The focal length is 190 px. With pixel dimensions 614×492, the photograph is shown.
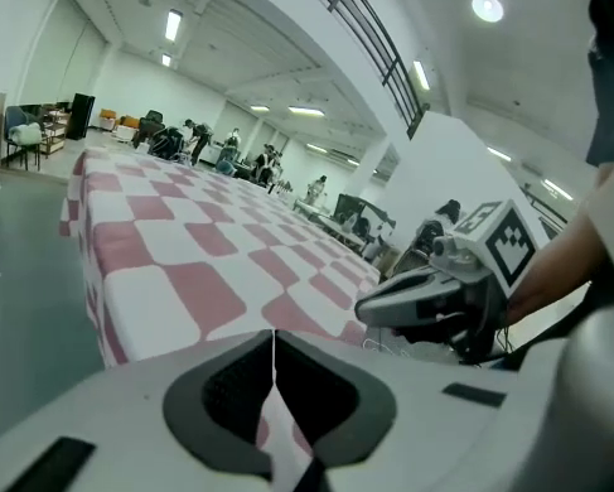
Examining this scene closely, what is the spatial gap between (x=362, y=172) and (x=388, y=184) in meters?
0.80

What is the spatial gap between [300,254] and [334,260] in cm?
12.9

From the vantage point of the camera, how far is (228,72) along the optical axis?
3410 millimetres

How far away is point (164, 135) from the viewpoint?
51.74 inches

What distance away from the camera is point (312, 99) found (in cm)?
351.8

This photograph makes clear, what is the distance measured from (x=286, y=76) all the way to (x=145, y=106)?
4682mm

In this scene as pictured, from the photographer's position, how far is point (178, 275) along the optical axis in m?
0.16

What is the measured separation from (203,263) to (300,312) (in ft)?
0.43

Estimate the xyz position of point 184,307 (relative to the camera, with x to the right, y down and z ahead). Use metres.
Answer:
(-0.101, 0.053, 0.136)

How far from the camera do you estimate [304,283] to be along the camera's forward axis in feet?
0.99

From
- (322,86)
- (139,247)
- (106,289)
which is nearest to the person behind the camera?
(106,289)

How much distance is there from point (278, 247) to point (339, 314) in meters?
0.17

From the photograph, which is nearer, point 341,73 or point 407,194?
point 341,73

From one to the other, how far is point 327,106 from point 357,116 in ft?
2.36

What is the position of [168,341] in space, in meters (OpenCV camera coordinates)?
(-0.094, 0.069, 0.103)

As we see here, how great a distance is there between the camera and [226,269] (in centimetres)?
21.5

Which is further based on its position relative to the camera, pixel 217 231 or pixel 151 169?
pixel 151 169

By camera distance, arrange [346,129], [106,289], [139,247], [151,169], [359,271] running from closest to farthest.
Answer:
[106,289]
[139,247]
[151,169]
[359,271]
[346,129]

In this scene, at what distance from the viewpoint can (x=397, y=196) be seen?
3650 millimetres

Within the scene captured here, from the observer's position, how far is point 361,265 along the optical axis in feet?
2.01

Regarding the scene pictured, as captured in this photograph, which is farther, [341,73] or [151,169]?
[341,73]

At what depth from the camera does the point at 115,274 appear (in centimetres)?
11.0

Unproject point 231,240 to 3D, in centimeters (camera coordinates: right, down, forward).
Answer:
(-12.0, -0.9, 28.7)
